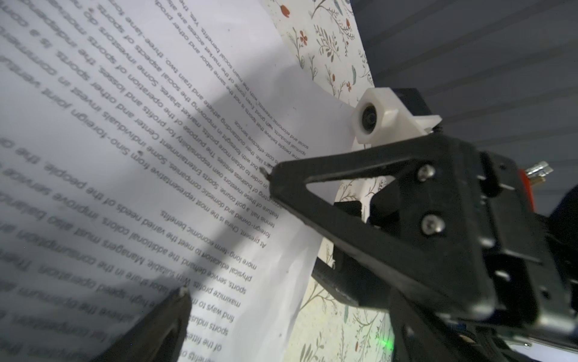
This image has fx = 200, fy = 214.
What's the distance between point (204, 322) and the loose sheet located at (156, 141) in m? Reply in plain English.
That's roughly 0.087 meters.

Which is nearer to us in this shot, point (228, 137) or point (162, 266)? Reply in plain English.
Point (162, 266), I think.

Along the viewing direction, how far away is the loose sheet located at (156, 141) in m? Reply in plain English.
That's 0.095 meters.

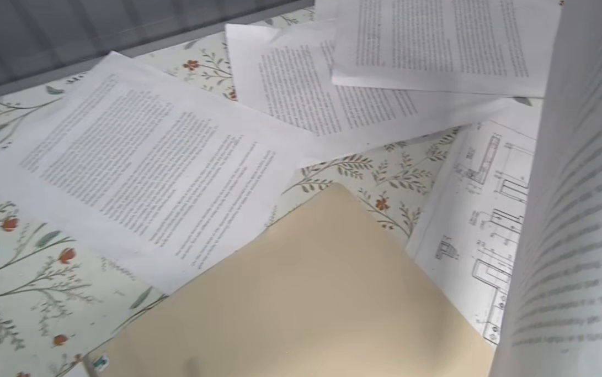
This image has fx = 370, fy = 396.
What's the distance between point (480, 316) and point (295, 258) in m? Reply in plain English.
That's roughly 0.168 meters.

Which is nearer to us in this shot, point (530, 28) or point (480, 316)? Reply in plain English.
Point (480, 316), I think.

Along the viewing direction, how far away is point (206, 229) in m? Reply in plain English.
That's 0.363 meters.

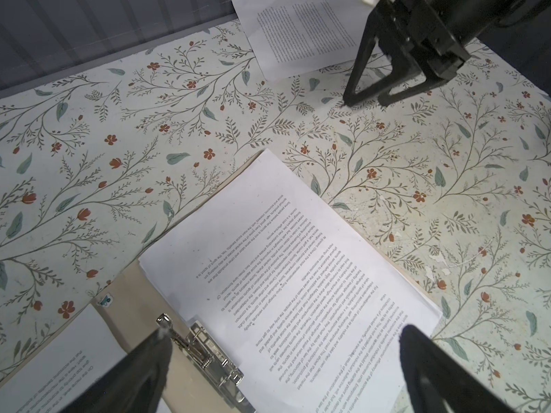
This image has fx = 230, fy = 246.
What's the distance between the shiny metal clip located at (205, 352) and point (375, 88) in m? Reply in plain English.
That's roughly 0.306 meters.

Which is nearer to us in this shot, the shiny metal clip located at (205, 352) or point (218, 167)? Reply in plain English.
The shiny metal clip located at (205, 352), I think.

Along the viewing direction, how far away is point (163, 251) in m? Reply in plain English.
That's 0.287 meters.

